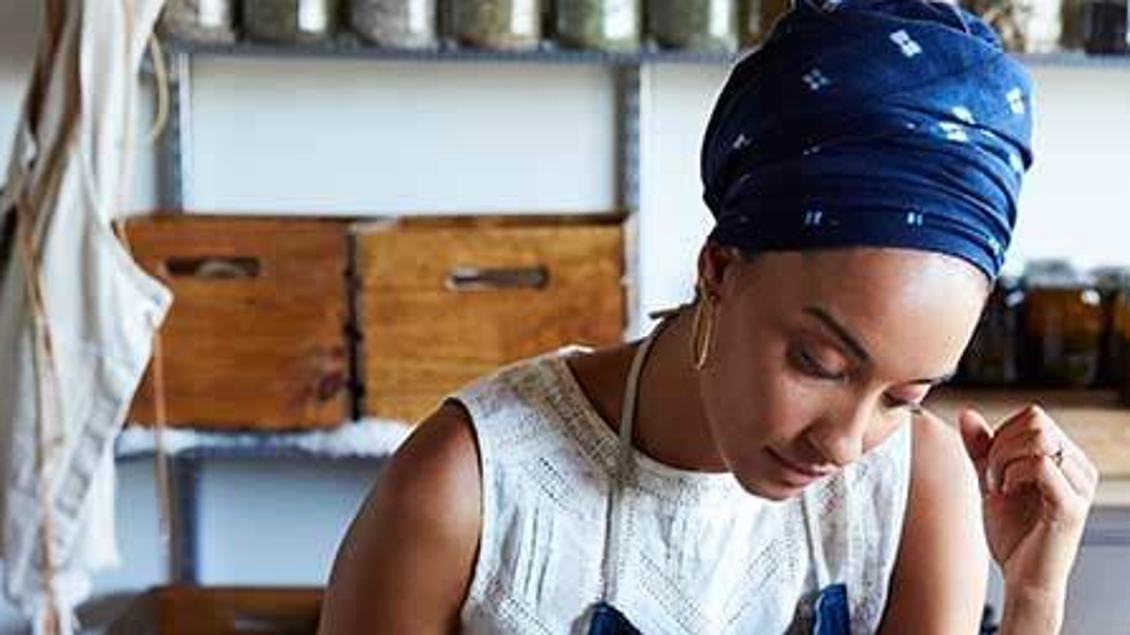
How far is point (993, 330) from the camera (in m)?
3.29
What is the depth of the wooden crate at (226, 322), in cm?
315.8
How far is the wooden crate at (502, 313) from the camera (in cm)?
312.1
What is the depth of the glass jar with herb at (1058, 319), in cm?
329.7
